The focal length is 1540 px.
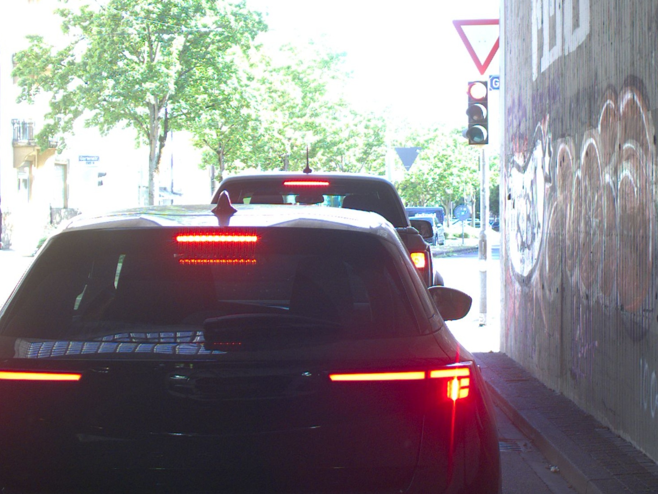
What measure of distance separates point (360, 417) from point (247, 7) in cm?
5382

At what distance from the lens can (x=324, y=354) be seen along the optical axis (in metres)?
4.42

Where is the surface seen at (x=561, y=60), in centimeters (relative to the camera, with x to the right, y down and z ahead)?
(191, -152, 1260)

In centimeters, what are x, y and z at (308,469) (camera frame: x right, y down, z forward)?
(-6, 61, 427)

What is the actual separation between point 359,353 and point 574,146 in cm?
771

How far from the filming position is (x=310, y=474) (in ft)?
14.1

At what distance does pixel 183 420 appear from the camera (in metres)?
4.26

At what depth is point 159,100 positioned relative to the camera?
60.2 m

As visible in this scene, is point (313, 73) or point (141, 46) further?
point (313, 73)

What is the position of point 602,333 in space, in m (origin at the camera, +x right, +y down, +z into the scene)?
(1.90, 0.60, 10.67)

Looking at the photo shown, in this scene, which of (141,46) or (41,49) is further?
(141,46)

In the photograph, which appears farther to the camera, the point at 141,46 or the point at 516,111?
the point at 141,46

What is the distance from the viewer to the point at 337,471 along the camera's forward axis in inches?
170

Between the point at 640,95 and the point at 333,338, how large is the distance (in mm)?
5266

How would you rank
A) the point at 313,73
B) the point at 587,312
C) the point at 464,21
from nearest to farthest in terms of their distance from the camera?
the point at 587,312 → the point at 464,21 → the point at 313,73

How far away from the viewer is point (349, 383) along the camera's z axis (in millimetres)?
4312

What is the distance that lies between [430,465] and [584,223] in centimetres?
726

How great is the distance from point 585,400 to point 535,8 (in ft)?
14.3

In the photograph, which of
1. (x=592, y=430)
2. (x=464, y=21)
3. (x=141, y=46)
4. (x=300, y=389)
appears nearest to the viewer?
(x=300, y=389)

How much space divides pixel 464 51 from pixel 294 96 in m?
48.6

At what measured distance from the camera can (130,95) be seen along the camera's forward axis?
5396cm

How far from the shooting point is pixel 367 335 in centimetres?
453

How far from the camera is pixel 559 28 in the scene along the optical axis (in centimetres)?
1255
